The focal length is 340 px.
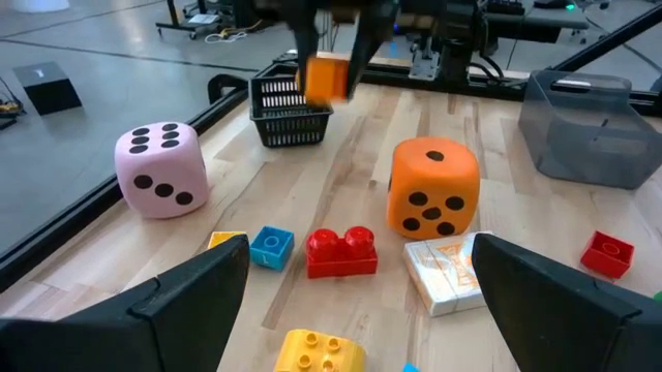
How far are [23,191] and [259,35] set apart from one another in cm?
313.4

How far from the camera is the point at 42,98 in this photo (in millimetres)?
2442

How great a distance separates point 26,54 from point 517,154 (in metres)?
4.84

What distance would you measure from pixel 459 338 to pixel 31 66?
12.050 feet

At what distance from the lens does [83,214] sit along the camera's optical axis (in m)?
0.35

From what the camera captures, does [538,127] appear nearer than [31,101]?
Yes

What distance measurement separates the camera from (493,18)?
93.6 centimetres

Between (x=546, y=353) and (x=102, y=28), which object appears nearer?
(x=546, y=353)

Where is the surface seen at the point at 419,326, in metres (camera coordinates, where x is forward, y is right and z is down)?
(0.269, 0.069, 0.111)

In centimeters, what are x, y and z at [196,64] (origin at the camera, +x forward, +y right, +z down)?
(334.1, -138.6, -125.0)

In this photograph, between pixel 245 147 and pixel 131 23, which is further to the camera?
pixel 131 23

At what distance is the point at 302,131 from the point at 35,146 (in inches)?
99.51

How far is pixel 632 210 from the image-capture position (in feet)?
1.25

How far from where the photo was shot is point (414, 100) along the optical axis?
0.62m

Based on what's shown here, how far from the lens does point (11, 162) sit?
6.539 feet

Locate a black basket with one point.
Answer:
(290, 109)

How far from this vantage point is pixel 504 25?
941 mm

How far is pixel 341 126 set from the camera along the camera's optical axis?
536mm
